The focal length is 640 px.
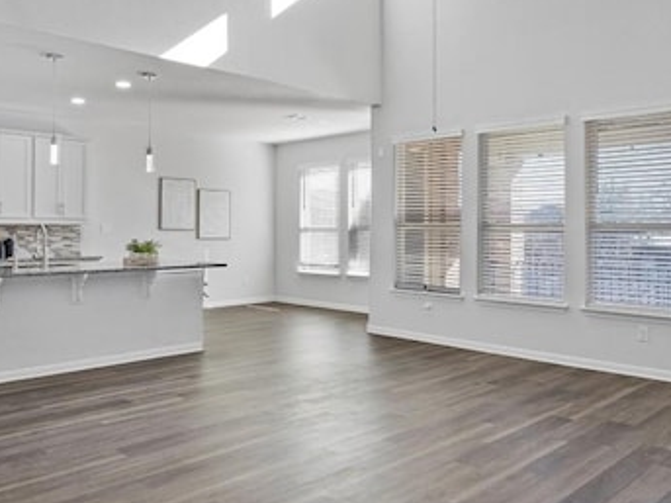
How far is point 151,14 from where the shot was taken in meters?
4.92

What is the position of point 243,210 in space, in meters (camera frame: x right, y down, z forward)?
(-1.48, -0.66, 9.97)

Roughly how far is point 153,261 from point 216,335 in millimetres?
1582

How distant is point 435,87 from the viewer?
6.78m

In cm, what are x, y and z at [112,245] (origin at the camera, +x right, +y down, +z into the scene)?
(-303, -8, 837)

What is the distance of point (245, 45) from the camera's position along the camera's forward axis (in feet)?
18.7

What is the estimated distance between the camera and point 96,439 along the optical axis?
3.62m

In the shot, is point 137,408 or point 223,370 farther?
point 223,370

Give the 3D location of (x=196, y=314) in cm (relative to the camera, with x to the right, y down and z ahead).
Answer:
(-138, 61, 622)

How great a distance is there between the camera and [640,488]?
3210mm

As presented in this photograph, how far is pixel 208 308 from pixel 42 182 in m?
3.12

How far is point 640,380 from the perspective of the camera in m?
5.44

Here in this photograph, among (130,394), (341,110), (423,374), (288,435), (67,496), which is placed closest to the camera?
(67,496)

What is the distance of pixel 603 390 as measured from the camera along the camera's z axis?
5.07 metres

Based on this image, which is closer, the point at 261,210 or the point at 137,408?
the point at 137,408

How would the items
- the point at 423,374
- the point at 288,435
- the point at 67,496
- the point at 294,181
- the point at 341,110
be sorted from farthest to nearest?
the point at 294,181
the point at 341,110
the point at 423,374
the point at 288,435
the point at 67,496

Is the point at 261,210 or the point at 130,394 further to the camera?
the point at 261,210

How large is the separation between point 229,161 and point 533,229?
16.7 ft

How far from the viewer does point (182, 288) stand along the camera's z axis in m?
6.08

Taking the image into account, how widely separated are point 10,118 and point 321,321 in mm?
4541

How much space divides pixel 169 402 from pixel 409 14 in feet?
15.9

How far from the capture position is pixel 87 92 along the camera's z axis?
634cm

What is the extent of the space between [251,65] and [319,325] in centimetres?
343
